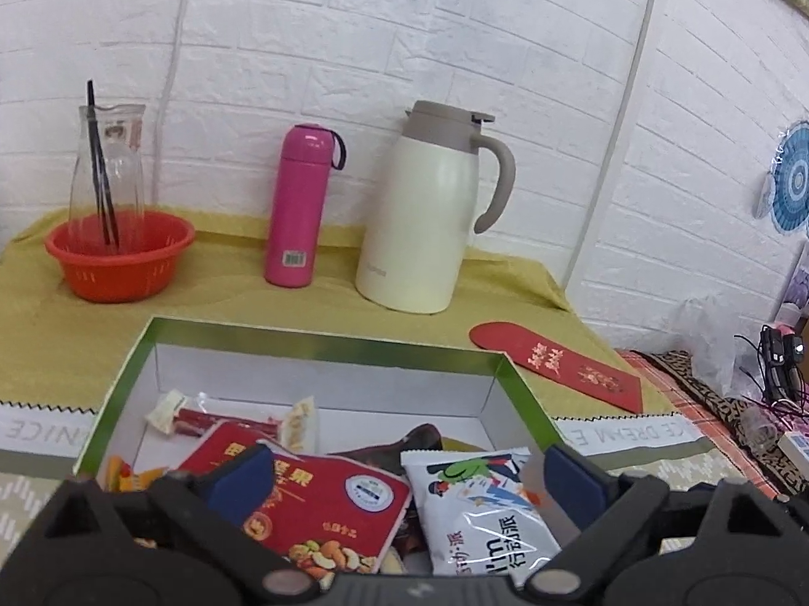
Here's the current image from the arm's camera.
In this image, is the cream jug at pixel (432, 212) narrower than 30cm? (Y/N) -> Y.
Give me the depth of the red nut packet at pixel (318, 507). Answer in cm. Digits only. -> 22.6
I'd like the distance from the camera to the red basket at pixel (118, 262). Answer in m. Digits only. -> 0.365
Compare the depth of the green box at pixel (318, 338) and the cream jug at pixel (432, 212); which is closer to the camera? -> green box
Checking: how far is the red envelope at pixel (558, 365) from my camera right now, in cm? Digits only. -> 53.6
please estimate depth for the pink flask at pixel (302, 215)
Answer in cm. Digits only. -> 51.9
